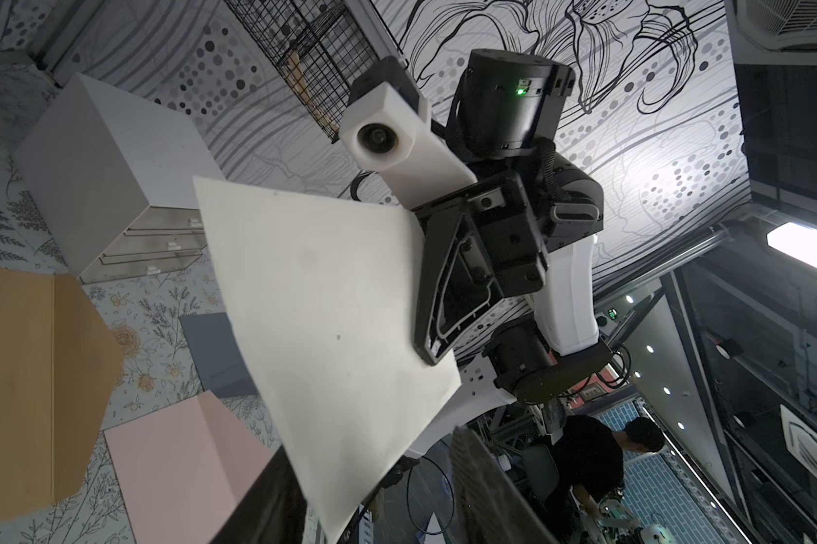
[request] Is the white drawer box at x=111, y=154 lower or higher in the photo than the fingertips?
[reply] higher
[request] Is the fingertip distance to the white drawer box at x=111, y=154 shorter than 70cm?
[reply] yes
